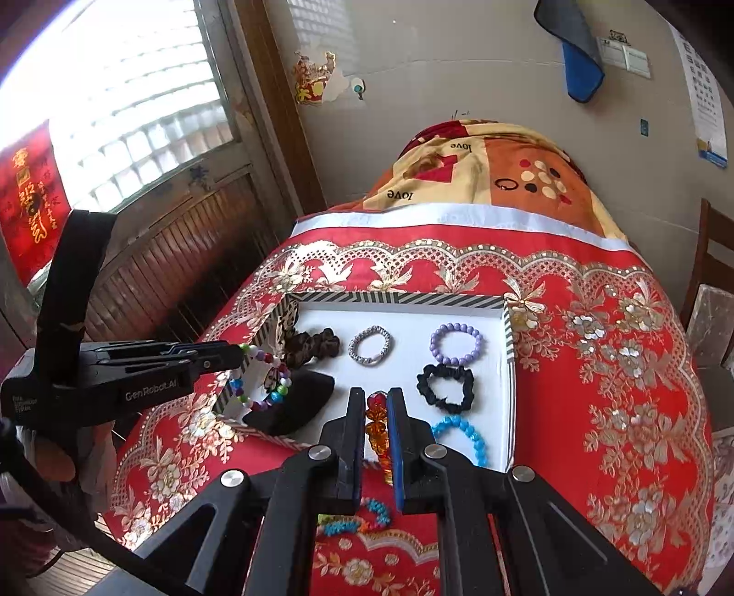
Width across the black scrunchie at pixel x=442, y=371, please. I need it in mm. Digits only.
60
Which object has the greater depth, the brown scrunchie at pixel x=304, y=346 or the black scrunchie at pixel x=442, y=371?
brown scrunchie
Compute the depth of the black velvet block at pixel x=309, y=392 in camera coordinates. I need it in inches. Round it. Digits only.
12
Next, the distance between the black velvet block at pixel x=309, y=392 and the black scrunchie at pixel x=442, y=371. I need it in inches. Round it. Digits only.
6
